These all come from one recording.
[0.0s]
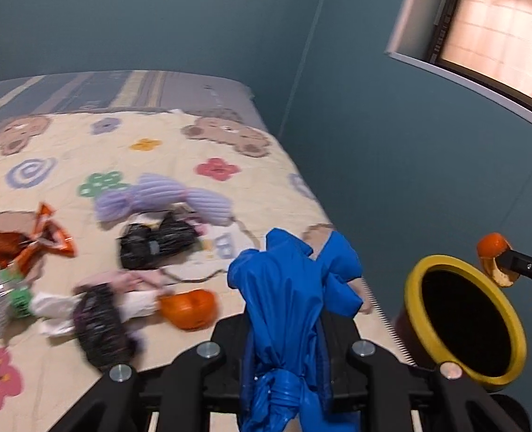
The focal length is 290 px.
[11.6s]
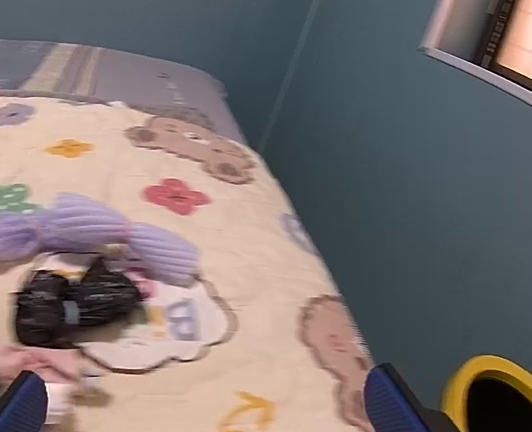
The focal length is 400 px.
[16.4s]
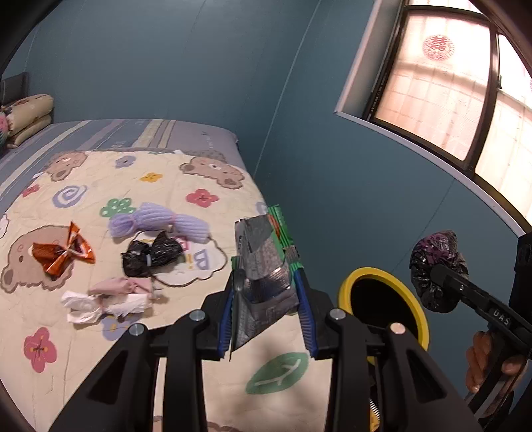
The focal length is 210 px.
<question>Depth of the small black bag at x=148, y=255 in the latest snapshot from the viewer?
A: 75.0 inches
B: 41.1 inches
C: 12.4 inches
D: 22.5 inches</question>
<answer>C</answer>
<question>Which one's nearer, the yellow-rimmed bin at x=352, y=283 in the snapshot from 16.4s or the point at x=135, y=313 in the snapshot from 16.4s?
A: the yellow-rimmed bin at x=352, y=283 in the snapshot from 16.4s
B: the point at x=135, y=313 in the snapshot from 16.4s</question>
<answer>B</answer>
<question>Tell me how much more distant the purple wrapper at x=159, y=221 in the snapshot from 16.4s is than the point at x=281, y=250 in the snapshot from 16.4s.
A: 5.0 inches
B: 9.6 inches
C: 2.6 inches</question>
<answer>B</answer>
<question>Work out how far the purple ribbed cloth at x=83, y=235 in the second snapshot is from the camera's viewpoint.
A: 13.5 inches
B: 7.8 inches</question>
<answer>A</answer>
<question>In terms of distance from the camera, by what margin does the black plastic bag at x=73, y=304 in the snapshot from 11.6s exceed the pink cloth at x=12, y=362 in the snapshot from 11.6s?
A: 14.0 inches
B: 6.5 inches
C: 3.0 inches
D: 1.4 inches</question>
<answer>C</answer>
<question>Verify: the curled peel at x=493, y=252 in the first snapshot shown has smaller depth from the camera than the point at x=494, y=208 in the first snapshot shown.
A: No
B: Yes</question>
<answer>B</answer>
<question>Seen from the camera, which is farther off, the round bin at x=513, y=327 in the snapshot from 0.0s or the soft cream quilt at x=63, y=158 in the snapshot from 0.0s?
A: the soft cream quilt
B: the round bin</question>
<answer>A</answer>
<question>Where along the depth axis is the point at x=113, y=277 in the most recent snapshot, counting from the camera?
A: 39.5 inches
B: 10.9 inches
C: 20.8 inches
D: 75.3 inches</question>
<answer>B</answer>
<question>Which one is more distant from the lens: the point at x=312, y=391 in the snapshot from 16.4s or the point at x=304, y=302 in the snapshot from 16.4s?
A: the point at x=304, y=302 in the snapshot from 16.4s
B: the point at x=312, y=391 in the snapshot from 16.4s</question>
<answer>B</answer>
